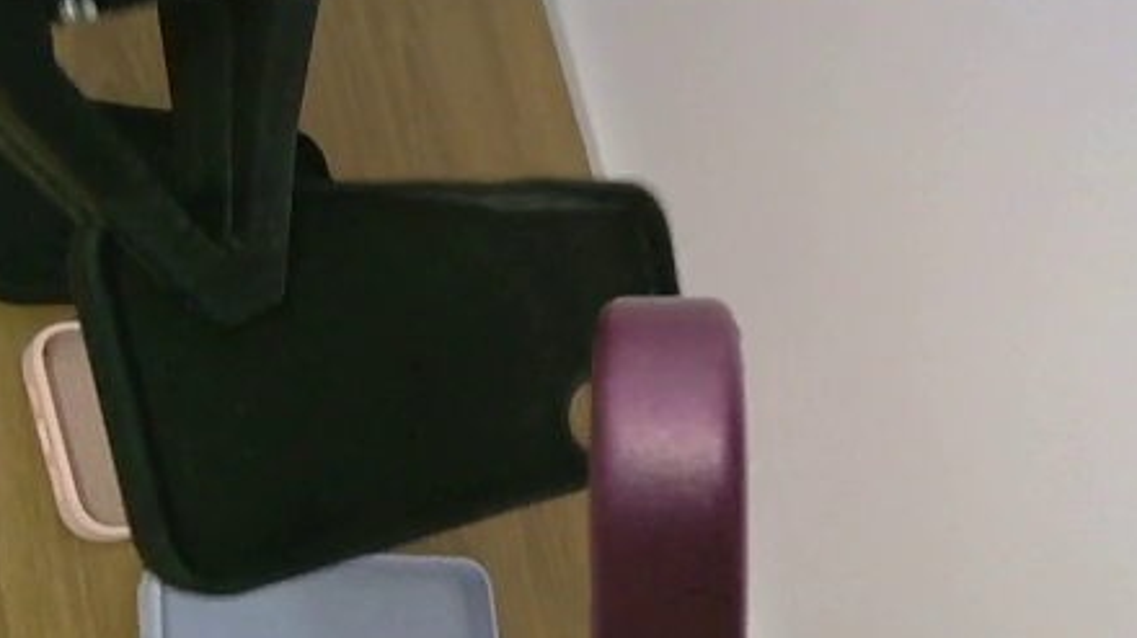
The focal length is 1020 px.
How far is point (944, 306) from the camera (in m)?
0.526
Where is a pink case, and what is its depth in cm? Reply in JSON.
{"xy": [60, 380], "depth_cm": 33.7}
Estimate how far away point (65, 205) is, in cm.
17.7
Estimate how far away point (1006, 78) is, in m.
0.498
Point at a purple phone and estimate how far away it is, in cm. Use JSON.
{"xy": [667, 391], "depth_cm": 6.4}
